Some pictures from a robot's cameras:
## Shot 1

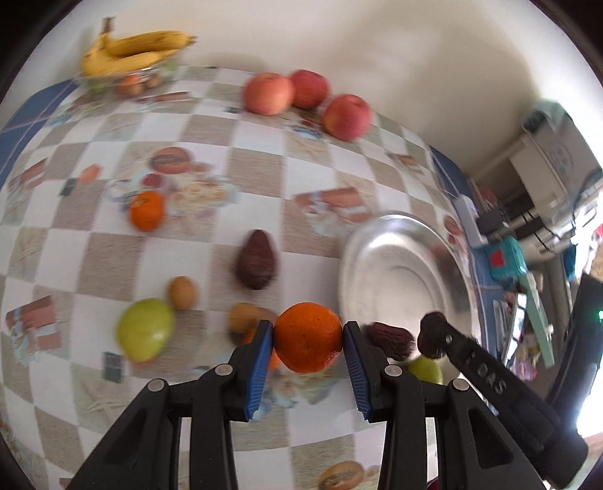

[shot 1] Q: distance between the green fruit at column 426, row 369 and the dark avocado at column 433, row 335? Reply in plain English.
About 3.1 in.
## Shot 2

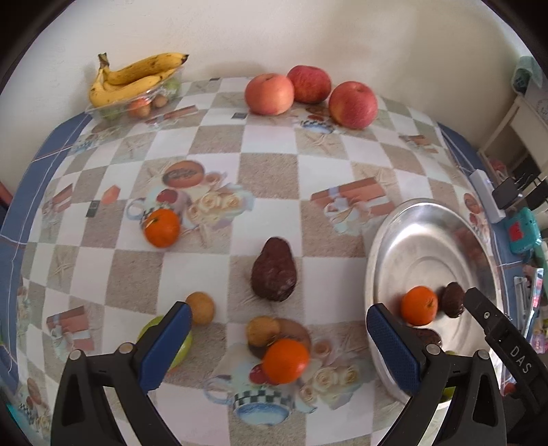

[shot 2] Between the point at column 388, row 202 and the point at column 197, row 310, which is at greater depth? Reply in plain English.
My answer is the point at column 388, row 202.
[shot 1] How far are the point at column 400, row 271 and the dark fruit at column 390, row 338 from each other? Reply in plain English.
I'd say 3.9 in.
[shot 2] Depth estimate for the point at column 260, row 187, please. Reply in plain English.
The point at column 260, row 187 sits about 8.5 in away.
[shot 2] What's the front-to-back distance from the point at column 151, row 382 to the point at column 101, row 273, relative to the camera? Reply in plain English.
About 4.3 in further away.
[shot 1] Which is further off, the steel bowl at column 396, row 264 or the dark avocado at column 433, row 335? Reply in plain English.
That would be the steel bowl.
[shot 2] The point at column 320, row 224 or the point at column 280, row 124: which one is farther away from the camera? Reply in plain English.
It would be the point at column 280, row 124.
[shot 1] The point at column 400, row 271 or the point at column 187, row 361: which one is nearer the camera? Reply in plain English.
The point at column 187, row 361 is closest.
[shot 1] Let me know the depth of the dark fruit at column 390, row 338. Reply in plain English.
Around 8.3 in.
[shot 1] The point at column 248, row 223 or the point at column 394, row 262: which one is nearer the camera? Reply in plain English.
The point at column 248, row 223 is closest.
